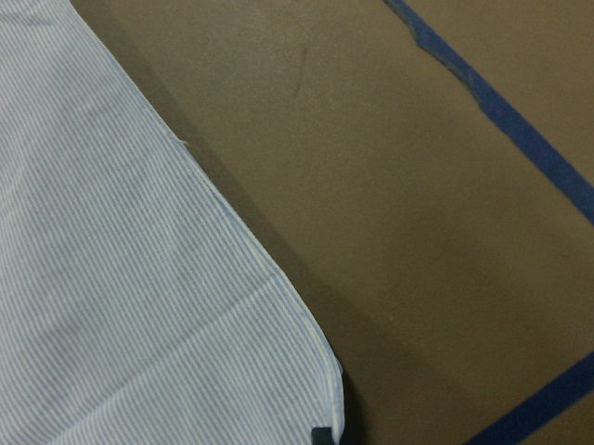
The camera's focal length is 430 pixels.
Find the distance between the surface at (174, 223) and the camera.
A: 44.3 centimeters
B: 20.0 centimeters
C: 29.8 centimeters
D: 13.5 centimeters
B

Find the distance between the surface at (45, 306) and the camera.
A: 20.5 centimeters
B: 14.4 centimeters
A

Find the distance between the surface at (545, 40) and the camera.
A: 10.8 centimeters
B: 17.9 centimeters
B

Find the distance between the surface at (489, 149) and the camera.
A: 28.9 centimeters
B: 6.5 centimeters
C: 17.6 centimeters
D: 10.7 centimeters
C

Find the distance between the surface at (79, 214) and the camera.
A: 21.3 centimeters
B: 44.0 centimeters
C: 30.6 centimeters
A

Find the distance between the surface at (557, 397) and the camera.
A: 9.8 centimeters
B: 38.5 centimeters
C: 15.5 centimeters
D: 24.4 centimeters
C

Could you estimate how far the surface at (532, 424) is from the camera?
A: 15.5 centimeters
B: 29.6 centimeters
A

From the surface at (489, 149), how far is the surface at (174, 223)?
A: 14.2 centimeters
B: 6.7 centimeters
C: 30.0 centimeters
A

